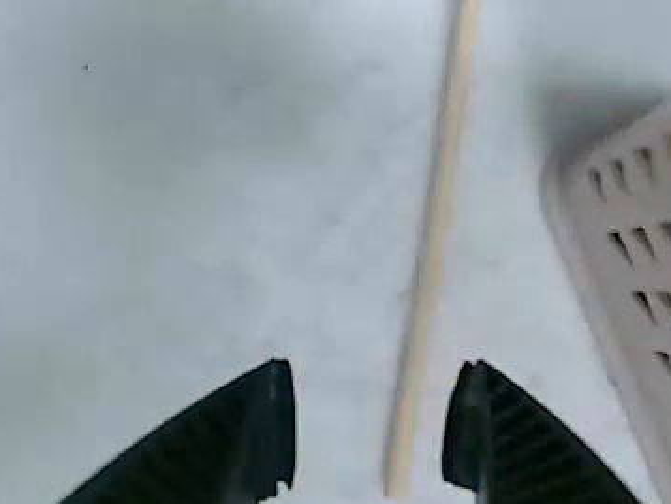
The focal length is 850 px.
Tell me: point (553,480) or the loose chopstick at (446,153), which is nearer the camera? Tell me briefly. The closer one is point (553,480).
How far does the worktop at (15,134) lie from the point of view of this shot? Tell me briefly. Depth: 23.3 cm.
Based on this photo, what's the distance between the worktop at (15,134) and the loose chopstick at (446,153)? Tell me briefly. Somewhere around 11.7 cm.
Range to point (4,213)? Tell me briefly. It's 23.0 cm away.
